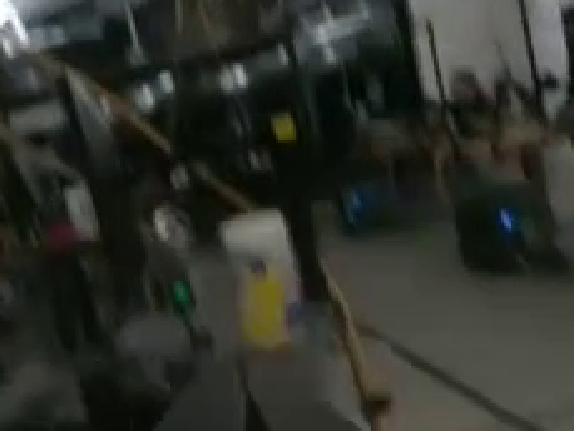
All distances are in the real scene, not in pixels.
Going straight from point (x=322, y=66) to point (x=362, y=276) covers 1.47m.
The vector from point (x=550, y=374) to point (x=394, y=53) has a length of 2.82m.
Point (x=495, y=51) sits 5.64m from the camera.
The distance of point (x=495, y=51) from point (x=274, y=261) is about 4.63m.
